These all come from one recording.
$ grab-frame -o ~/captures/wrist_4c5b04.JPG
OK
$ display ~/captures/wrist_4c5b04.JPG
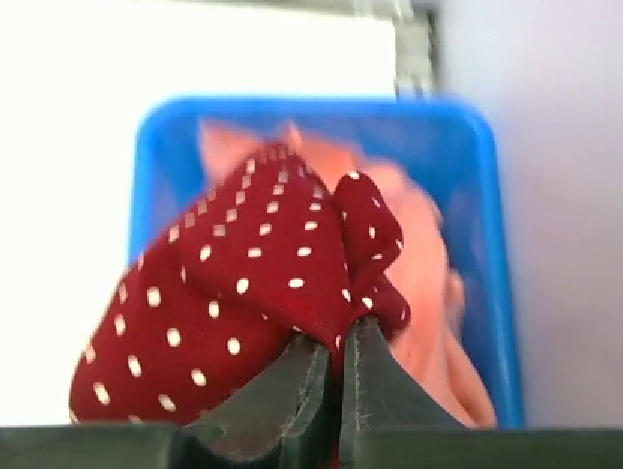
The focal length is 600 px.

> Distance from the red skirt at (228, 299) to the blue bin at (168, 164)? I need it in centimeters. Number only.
40
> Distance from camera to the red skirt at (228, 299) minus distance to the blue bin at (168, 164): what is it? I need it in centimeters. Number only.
-38
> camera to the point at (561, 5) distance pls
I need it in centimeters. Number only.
39
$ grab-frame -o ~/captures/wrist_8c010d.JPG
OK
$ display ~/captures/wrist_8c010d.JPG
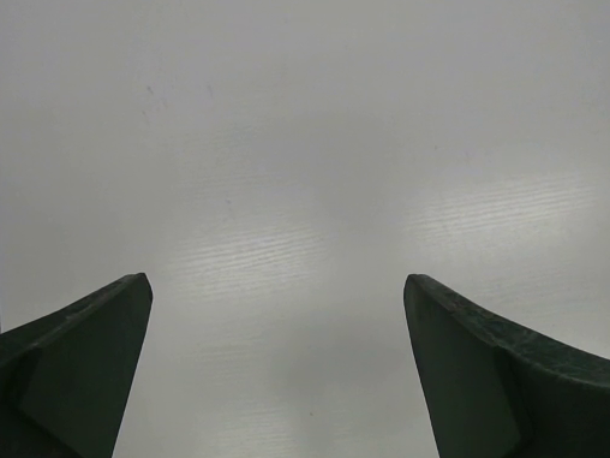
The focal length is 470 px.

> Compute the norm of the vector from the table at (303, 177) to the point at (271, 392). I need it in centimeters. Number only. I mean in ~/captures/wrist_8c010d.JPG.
19
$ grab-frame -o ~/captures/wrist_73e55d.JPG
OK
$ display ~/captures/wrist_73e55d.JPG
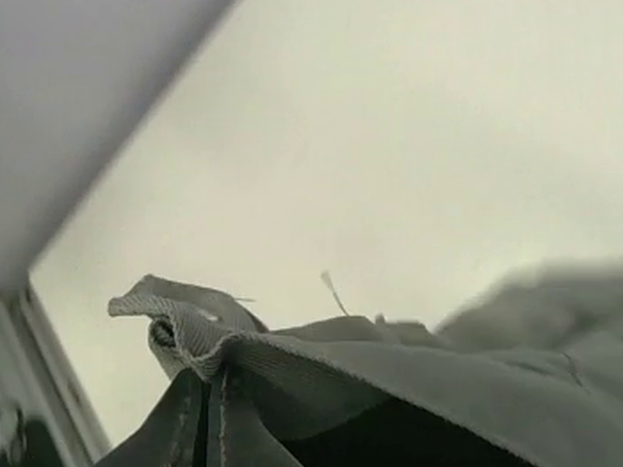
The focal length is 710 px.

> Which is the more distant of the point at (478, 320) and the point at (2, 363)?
point at (2, 363)
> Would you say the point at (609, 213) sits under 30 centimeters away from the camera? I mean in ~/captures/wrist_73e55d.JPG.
Nope
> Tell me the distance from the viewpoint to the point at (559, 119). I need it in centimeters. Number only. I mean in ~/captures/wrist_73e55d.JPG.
48
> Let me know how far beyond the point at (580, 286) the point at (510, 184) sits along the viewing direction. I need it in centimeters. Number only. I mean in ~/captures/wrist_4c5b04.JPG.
12
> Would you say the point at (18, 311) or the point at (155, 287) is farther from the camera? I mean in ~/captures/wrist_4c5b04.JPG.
point at (18, 311)
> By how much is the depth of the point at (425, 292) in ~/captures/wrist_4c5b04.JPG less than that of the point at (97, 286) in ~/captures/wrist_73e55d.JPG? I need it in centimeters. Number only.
18
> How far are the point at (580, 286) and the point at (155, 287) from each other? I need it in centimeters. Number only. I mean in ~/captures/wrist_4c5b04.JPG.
31
